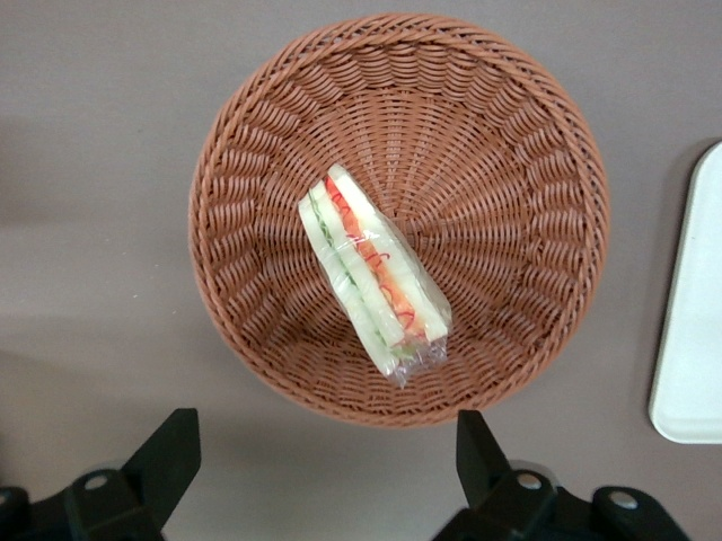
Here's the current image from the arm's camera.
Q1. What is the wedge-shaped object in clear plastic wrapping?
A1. A wrapped sandwich

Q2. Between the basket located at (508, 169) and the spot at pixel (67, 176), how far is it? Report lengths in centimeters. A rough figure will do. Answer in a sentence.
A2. A straight line from the spot at pixel (67, 176) to the basket located at (508, 169) would be 35 centimeters long.

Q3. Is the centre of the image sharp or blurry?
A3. Sharp

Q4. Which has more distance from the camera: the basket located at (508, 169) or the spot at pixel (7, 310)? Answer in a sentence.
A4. As for the spot at pixel (7, 310) and the basket located at (508, 169), the farther away is the spot at pixel (7, 310).

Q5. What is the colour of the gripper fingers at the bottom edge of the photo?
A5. Black

